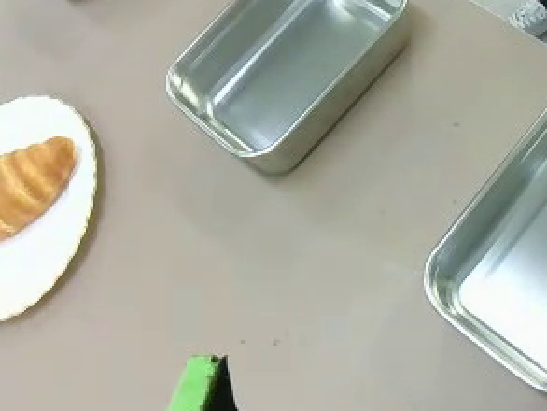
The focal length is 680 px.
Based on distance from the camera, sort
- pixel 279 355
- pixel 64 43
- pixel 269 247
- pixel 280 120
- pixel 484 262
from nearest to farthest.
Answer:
1. pixel 484 262
2. pixel 279 355
3. pixel 269 247
4. pixel 280 120
5. pixel 64 43

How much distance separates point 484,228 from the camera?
0.435 meters

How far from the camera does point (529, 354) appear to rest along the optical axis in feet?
1.352

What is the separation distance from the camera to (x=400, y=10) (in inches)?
18.74

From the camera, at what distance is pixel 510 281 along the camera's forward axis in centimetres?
43.4

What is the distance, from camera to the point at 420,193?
47.9cm

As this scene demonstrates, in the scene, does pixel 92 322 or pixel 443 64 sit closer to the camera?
pixel 443 64

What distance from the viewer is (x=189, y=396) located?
0.415ft

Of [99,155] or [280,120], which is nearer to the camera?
[280,120]

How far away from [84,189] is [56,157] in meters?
0.039

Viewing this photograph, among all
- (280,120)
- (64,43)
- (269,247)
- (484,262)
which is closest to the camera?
(484,262)

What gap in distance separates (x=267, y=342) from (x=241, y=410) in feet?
0.174

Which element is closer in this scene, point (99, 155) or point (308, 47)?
point (308, 47)

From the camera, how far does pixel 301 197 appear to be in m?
0.514

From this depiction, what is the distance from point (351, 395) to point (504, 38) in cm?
29.6

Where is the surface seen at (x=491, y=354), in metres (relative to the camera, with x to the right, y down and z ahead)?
(0.129, 0.090, 0.382)

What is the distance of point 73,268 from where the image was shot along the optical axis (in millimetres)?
571

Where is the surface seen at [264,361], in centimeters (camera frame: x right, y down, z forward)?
(-0.8, 11.2, 48.0)

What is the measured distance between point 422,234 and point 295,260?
96mm

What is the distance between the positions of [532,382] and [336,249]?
6.92 inches

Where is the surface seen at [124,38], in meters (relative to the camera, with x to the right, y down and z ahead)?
(-0.151, -0.162, 0.643)

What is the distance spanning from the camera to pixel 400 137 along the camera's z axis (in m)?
0.501

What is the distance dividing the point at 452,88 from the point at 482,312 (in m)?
0.175
